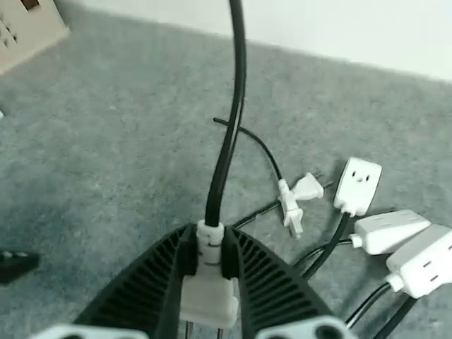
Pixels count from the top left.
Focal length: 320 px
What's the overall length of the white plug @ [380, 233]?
6.0cm
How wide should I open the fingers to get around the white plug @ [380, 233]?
3.2cm
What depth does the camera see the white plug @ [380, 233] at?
24.2cm
